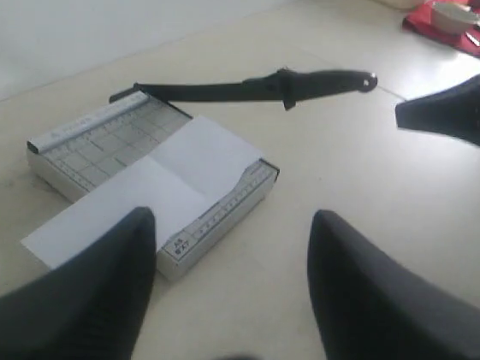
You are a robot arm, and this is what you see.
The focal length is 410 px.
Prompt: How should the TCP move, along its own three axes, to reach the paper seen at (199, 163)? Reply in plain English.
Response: Measured from the fingertips in the end effector's frame, the paper seen at (199, 163) lies 1.4 in left, 4.7 in down and 13.3 in forward.

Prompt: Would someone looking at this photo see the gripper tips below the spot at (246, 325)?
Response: No.

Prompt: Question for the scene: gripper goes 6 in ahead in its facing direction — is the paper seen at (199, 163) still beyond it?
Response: yes

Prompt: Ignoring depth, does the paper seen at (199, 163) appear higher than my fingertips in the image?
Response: Yes.

